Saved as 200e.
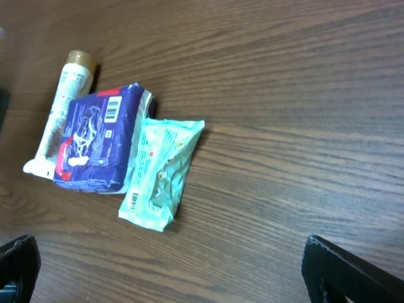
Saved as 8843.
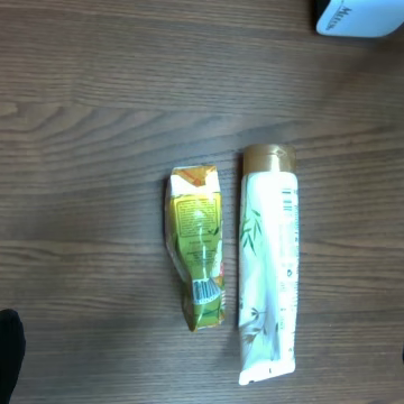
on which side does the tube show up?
Right
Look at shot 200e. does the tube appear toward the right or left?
Left
